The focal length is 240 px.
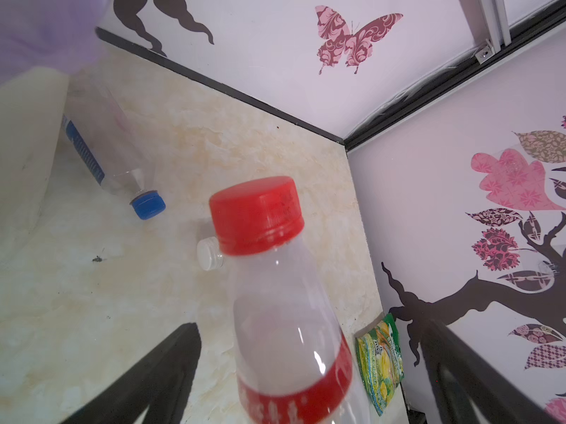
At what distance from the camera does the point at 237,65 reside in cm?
47.8

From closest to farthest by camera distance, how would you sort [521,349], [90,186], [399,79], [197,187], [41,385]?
[41,385]
[90,186]
[197,187]
[521,349]
[399,79]

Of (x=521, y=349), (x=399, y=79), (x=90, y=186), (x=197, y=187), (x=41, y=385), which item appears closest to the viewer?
(x=41, y=385)

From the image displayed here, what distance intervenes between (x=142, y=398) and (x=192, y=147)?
1.219 feet

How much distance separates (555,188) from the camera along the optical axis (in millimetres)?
404

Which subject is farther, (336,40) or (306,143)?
(306,143)

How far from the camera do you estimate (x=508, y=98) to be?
0.463 m

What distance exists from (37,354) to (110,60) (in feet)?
1.114

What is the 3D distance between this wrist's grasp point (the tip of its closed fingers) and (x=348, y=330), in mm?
463

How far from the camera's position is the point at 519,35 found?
1.429 ft

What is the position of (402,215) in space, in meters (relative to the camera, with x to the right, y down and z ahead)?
(0.341, 0.008, 0.639)

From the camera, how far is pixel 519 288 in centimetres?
44.2

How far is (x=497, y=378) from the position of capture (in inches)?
2.35

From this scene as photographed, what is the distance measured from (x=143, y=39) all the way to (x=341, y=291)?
1.875 ft

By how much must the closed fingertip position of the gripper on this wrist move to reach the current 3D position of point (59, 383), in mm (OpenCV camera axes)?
(-212, 99, 153)

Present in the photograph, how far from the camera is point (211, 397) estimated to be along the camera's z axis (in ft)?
1.039

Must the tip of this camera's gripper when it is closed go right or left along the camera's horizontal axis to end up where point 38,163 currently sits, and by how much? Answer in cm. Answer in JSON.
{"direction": "left", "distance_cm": 14.8}

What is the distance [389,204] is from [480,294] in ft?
0.964

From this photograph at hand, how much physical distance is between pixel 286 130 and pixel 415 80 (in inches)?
14.81

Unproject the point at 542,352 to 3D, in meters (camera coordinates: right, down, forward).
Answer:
(0.504, 0.256, 0.414)

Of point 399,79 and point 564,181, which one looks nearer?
point 564,181

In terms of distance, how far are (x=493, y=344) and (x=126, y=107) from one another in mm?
793

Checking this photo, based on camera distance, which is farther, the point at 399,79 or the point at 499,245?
the point at 399,79

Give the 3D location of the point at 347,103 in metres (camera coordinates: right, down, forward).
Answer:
(0.181, -0.282, 0.628)

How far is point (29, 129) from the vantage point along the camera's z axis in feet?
0.359

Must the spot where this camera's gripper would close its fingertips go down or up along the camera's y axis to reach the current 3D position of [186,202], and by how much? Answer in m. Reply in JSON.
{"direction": "up", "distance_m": 0.061}

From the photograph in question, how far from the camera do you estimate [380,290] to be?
2.236ft
